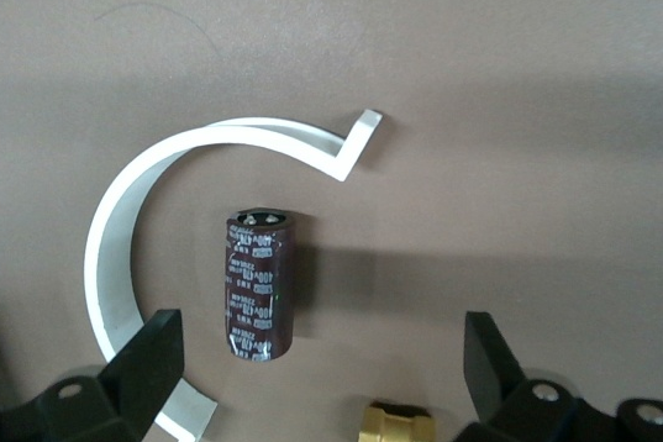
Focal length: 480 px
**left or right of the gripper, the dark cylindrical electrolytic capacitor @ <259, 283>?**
left

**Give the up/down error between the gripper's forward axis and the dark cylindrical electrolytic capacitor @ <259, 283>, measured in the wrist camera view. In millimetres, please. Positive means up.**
7

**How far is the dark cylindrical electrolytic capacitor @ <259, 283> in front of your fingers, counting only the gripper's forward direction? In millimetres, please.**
35

